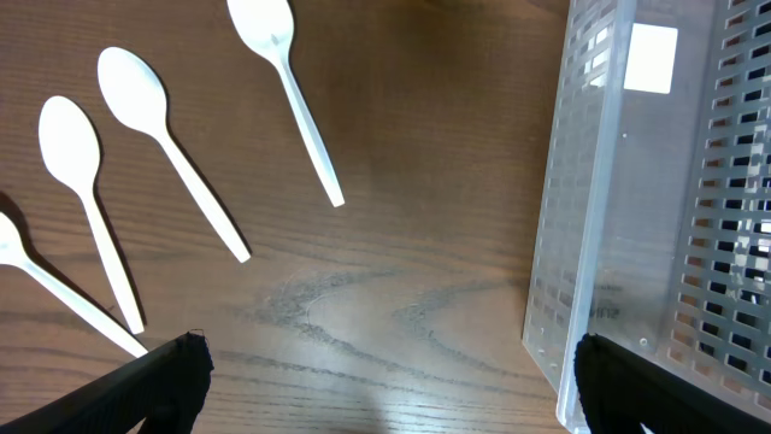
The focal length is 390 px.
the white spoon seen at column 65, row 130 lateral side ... left
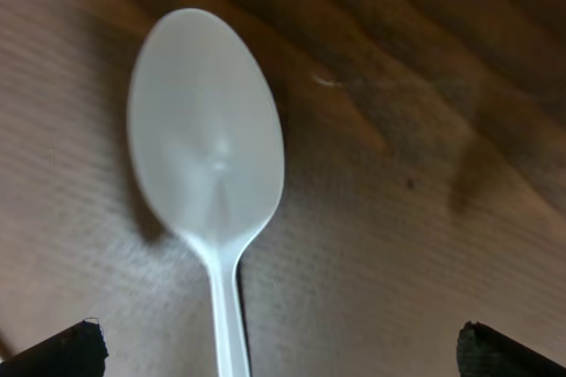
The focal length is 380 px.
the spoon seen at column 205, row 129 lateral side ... left
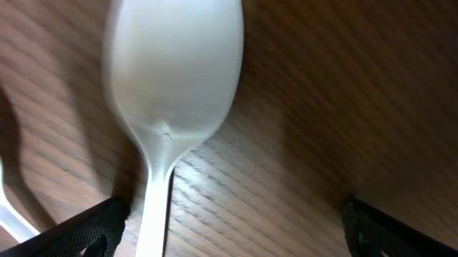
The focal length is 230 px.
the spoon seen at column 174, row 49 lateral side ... left
